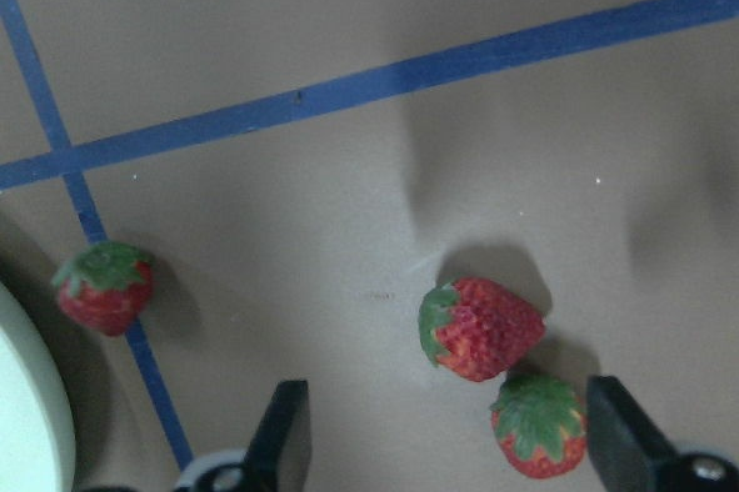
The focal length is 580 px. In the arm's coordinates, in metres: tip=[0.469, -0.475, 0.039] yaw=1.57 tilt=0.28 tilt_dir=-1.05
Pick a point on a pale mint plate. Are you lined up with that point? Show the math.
Pale mint plate: at (43, 395)
Where the gripper would land: (455, 373)
Error right in the picture ≈ -0.163 m
Error up in the picture ≈ -0.032 m
Picture right, in the arm's axes = (cos(yaw), sin(yaw)) = (cos(1.57), sin(1.57)) = (0.001, 1.000)
Picture up, in the arm's axes = (-sin(yaw), cos(yaw)) = (-1.000, 0.001)
Move = error right * picture right + error up * picture up = -0.163 * (0.001, 1.000) + (-0.032) * (-1.000, 0.001) = (0.032, -0.163) m
Target = tip + move = (0.469, -0.475) + (0.032, -0.163) = (0.501, -0.638) m
Length of the move = sqrt(0.032^2 + (-0.163)^2) = 0.166 m
Lined up (within 0.02 m)? 0.166 >= 0.02, so no
